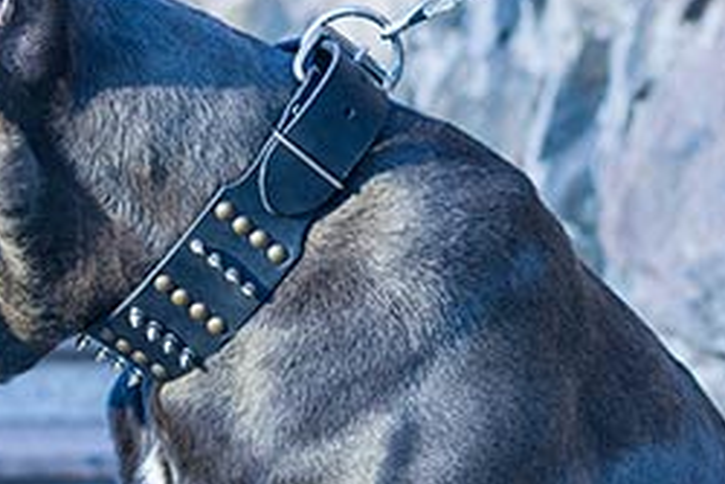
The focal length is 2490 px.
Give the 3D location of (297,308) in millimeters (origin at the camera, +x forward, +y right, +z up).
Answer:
(2286, -60, -61)

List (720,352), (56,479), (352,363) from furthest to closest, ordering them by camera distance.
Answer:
(56,479) > (720,352) > (352,363)

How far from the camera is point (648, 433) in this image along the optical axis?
2454 millimetres

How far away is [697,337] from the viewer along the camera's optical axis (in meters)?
3.90

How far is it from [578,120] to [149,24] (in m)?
2.06

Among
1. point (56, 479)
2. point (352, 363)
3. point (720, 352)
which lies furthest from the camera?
point (56, 479)

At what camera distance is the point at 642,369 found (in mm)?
2483

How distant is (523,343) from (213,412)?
295 millimetres

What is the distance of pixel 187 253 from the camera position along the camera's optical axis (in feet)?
7.52

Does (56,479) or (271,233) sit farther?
(56,479)

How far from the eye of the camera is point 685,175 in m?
3.91

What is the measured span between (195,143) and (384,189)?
0.60 feet

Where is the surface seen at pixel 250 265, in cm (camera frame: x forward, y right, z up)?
(228, -10, -2)

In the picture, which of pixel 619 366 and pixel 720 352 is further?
pixel 720 352

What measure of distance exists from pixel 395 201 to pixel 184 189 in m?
0.20

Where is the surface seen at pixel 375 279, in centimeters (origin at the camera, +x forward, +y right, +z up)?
(229, 1, -3)

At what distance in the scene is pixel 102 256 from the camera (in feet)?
7.68

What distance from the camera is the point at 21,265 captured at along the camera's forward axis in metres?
2.34

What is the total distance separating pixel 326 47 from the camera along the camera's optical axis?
2385 millimetres

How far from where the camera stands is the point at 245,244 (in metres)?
2.29

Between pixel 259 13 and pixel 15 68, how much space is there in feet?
12.3

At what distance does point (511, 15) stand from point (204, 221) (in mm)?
2464

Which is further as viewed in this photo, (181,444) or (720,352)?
(720,352)
